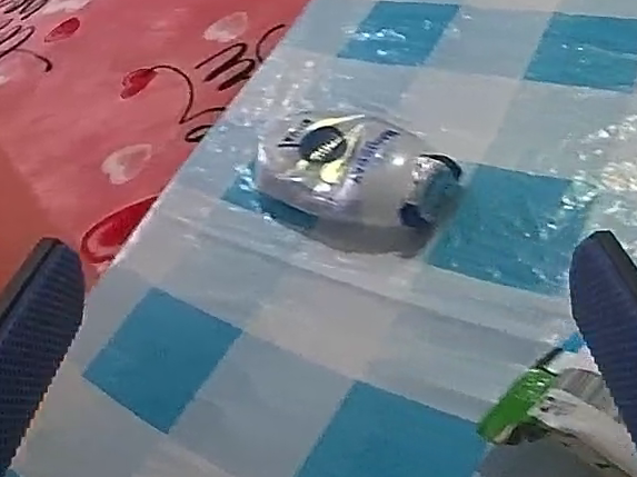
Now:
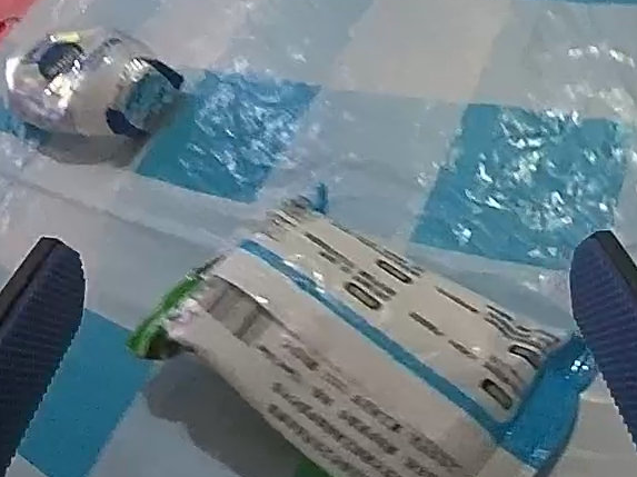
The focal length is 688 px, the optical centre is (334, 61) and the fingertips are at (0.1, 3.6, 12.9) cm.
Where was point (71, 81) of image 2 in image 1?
[352, 172]
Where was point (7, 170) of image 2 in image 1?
[270, 253]
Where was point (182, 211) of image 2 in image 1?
[486, 302]
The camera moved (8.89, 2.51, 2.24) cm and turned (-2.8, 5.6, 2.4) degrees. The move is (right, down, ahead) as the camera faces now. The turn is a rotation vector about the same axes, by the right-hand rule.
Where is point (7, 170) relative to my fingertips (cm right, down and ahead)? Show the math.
Match in image 1: (270, 253)
Lens distortion: too large to triangulate
Estimated depth ≈ 27.6 cm
Right of the camera ≈ -14.4 cm
Down from the camera ≈ 4.8 cm
From the fingertips = (right, down, depth) - fingertips = (-14.4, 4.8, 27.6) - (0.1, 3.6, 12.9) = (-14.5, 1.2, 14.7) cm
Would closing now pinch that exact spot? no
